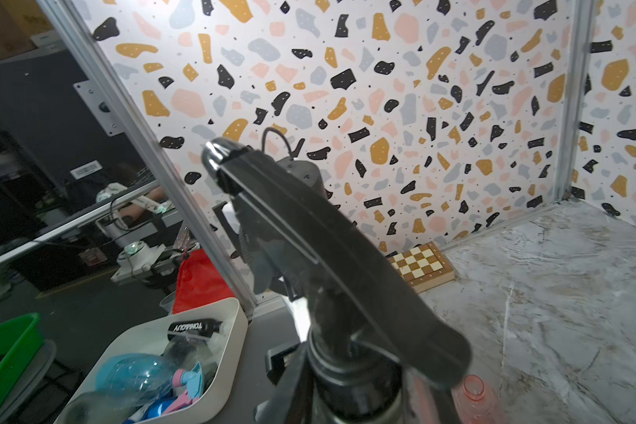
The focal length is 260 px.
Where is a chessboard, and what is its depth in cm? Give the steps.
Pixel: (423, 266)
Edges: (413, 247), (430, 288)
Size in pixels = sqrt((430 - 413)**2 + (288 - 247)**2) = 44 px
Real size ~ 12.1 cm
Depth = focal length * real size / size in pixels = 260 * 12.1 / 44 = 71.5 cm
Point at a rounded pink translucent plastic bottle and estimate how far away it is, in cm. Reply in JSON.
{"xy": [475, 398], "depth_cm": 35.1}
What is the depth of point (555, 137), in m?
0.760
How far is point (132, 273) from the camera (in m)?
1.055
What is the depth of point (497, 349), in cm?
50.4
